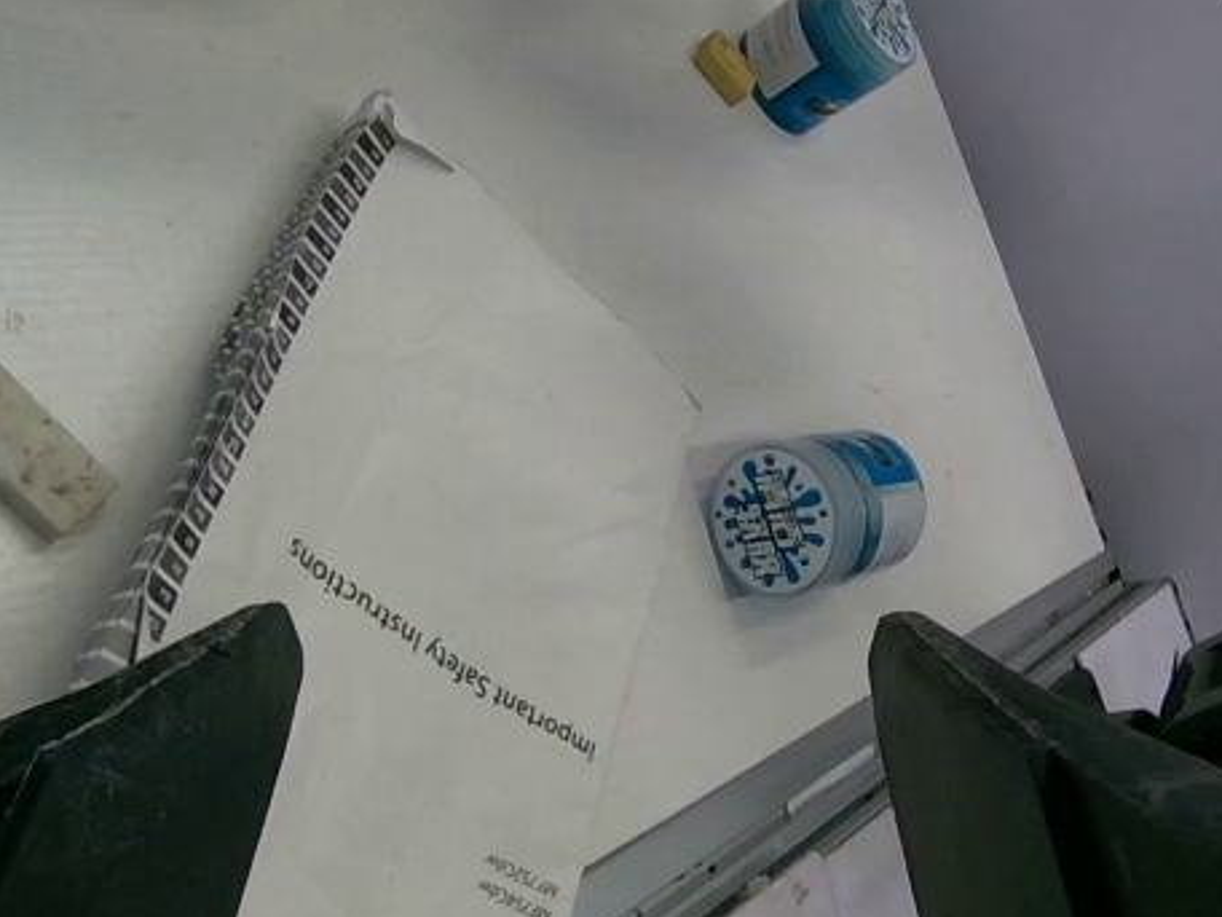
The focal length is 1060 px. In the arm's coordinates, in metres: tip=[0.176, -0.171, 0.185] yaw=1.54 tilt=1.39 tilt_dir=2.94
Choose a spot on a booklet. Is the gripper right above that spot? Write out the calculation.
Booklet: pixel (451, 583)
Where the gripper would land: (128, 782)
Offset right in the picture ≈ 0.081 m
Offset up in the picture ≈ 0.071 m
Picture right, in the arm's axes = (cos(yaw), sin(yaw)) = (cos(1.54), sin(1.54)) = (0.031, 1.000)
Picture up, in the arm's axes = (-sin(yaw), cos(yaw)) = (-1.000, 0.031)
Move = offset right × picture right + offset up × picture up = 0.081 × (0.031, 1.000) + 0.071 × (-1.000, 0.031) = (-0.068, 0.083) m
Target = tip + move = (0.176, -0.171) + (-0.068, 0.083) = (0.108, -0.088) m
Distance to move = √((-0.068)² + 0.083²) = 0.107 m
Lined up (within 0.02 m)? 0.107 ≥ 0.02, so no
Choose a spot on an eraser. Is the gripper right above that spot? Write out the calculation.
Eraser: pixel (1, 430)
Where the gripper would land: (128, 782)
Offset right in the picture ≈ -0.050 m
Offset up in the picture ≈ 0.075 m
Picture right, in the arm's axes = (cos(yaw), sin(yaw)) = (cos(1.54), sin(1.54)) = (0.031, 1.000)
Picture up, in the arm's axes = (-sin(yaw), cos(yaw)) = (-1.000, 0.031)
Move = offset right × picture right + offset up × picture up = -0.050 × (0.031, 1.000) + 0.075 × (-1.000, 0.031) = (-0.077, -0.048) m
Target = tip + move = (0.176, -0.171) + (-0.077, -0.048) = (0.099, -0.219) m
Distance to move = √((-0.077)² + (-0.048)²) = 0.091 m
Lined up (within 0.02 m)? 0.091 ≥ 0.02, so no
